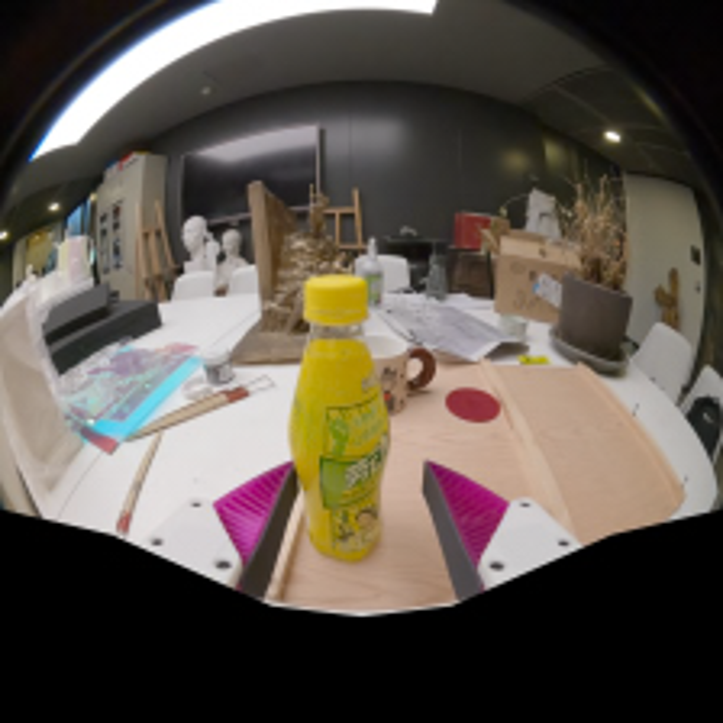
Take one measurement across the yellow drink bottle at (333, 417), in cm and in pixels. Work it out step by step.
Actual span: about 5.0 cm
Edge pixels: (292, 417), (385, 417)
Apparent span = 385 - 292 = 93 px
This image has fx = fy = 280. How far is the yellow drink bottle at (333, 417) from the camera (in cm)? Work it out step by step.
Distance = focal length * actual span / apparent span = 280 * 5.0 / 93 = 15.1 cm
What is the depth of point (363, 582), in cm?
18.4
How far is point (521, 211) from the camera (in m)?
2.159
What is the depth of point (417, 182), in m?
2.118
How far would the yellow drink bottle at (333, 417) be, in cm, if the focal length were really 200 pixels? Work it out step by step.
Distance = focal length * actual span / apparent span = 200 * 5.0 / 93 = 10.8 cm
